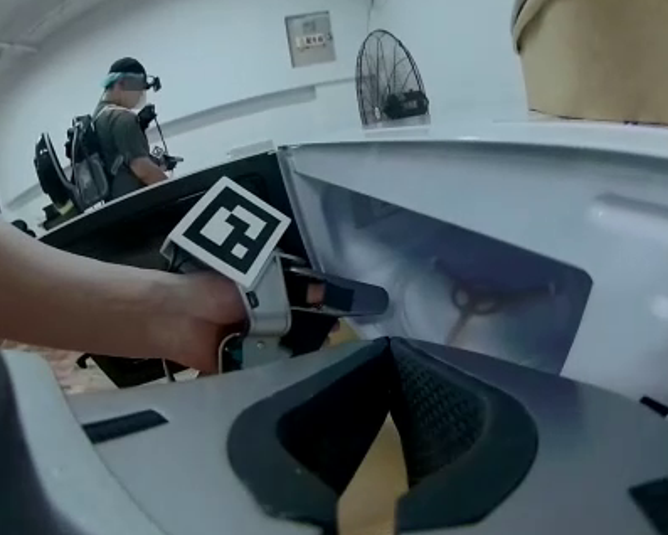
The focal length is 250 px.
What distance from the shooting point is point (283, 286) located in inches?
7.53

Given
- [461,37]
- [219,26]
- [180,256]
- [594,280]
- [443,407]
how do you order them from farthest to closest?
1. [219,26]
2. [461,37]
3. [180,256]
4. [443,407]
5. [594,280]

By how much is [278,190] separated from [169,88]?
2.903 m

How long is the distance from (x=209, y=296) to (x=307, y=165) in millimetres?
132

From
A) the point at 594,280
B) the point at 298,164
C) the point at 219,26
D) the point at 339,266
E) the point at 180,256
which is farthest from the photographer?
the point at 219,26

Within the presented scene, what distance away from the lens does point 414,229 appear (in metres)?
0.382

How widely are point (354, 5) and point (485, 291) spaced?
303.9 centimetres

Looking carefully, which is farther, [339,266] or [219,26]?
[219,26]

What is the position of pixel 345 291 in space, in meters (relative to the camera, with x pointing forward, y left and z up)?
(0.237, -0.010, -0.023)

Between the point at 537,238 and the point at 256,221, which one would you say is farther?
the point at 256,221

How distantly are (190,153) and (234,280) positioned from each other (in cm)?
295.5

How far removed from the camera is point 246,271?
0.180m

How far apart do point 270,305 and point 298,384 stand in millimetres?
111

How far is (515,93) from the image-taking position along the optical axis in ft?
2.419

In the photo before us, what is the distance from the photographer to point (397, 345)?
0.337ft

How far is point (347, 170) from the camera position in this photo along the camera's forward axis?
0.144 metres

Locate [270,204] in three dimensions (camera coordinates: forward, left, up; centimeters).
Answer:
(28.6, 7.4, 7.0)

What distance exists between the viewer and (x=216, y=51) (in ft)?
6.220

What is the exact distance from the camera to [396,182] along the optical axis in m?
0.102

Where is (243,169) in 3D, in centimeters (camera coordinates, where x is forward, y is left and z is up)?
(25.7, 10.0, 10.1)

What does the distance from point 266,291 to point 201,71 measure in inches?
115.19

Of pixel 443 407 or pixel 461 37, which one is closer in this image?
pixel 443 407

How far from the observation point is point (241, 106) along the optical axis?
2.269 m
